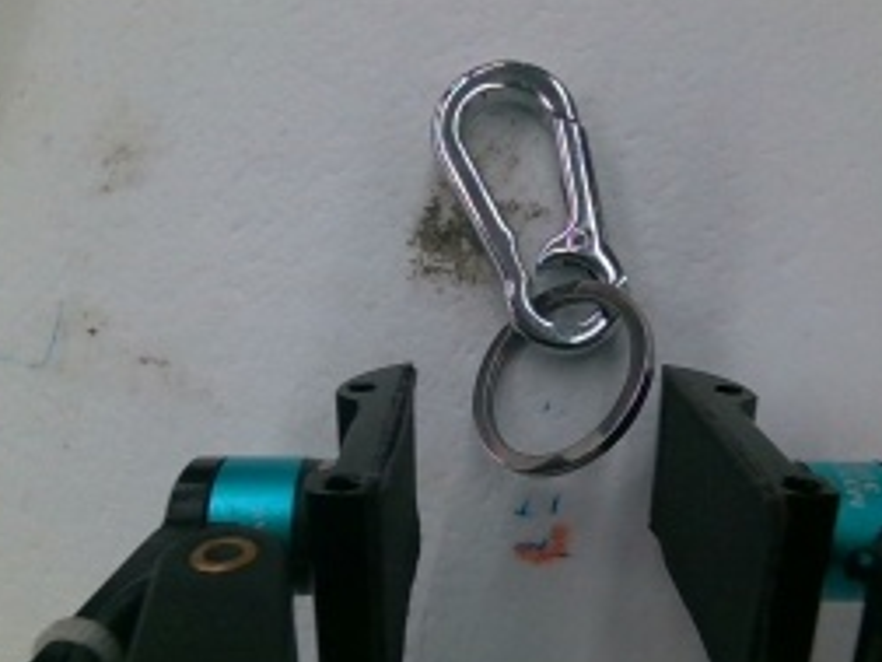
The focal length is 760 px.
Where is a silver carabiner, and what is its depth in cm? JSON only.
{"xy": [519, 82], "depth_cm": 12.5}
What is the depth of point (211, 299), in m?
0.138
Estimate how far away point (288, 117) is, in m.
0.139
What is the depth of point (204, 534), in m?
0.074
